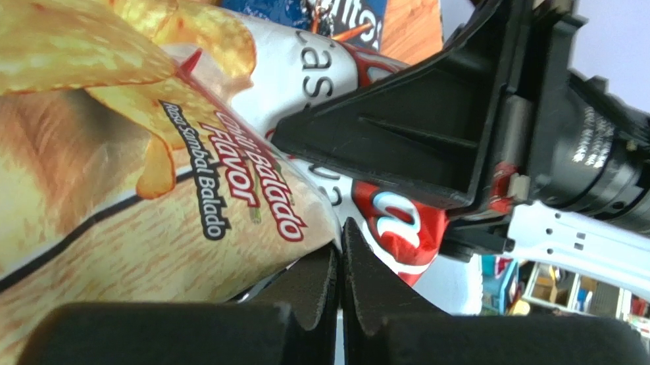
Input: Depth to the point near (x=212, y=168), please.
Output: I'd estimate 12.0 centimeters.
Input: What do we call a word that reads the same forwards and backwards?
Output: It is called a palindrome.
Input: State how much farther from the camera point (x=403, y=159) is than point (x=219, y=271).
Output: Point (x=403, y=159) is 5.9 centimeters farther back.
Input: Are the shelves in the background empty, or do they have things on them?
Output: They have things on them
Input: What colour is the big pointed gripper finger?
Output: Black
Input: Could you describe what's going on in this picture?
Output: A close-up view shows snack packets, with a chip bag printed with pictures of crisps filling the left side. Black gripper parts are in front of them, and a black robot arm or similar device reaches in from the right. Blurry shelves with assorted items are visible in the background at the lower right.
